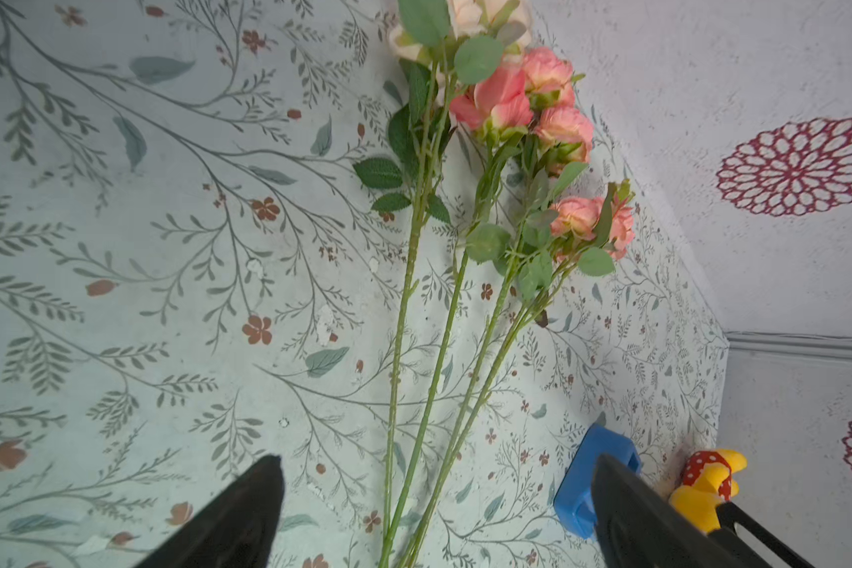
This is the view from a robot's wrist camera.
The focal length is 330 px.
(1) Robot, how far forward along the tool axis is the stems at (448, 324) from your fingertips?
a: 0.38 m
b: 0.18 m
c: 0.08 m
Solution: b
